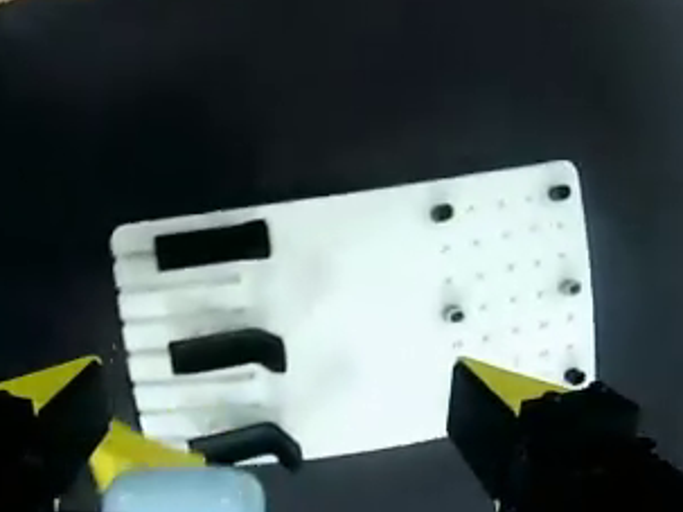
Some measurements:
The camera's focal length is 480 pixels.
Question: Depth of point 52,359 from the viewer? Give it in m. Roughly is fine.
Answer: 0.27 m

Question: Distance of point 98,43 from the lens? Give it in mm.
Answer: 271 mm

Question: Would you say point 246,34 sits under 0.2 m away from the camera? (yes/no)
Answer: no

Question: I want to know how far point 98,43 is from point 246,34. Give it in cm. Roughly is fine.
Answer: 11 cm

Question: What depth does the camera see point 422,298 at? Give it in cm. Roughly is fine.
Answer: 28 cm

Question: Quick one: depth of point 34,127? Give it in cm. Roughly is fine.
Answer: 27 cm

